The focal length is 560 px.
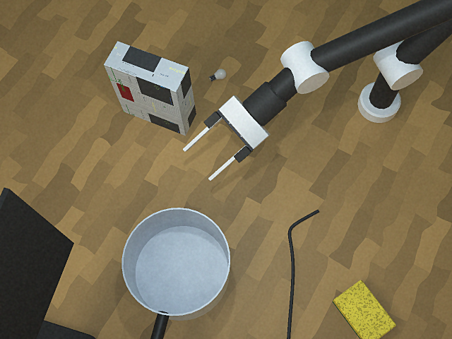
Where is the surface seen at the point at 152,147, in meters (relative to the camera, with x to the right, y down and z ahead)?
(-0.162, -0.047, 1.239)

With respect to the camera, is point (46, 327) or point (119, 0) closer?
point (46, 327)

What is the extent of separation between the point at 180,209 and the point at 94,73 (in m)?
0.44

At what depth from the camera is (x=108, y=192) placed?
1205 mm

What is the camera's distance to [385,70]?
1.09 meters

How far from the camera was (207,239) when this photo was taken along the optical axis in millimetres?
1160

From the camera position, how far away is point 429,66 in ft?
4.25

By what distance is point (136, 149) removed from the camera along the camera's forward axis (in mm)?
1238

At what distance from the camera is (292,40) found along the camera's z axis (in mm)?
1328

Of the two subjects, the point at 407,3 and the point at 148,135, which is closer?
the point at 148,135

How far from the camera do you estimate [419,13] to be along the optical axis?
0.97 m

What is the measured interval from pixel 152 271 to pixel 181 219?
12.2 cm

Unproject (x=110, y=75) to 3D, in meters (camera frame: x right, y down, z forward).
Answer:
(-0.229, -0.187, 1.114)

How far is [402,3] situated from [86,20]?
0.76 metres

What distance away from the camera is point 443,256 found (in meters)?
1.14

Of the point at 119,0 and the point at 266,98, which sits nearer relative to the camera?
the point at 266,98

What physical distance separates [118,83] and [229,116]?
0.787 ft
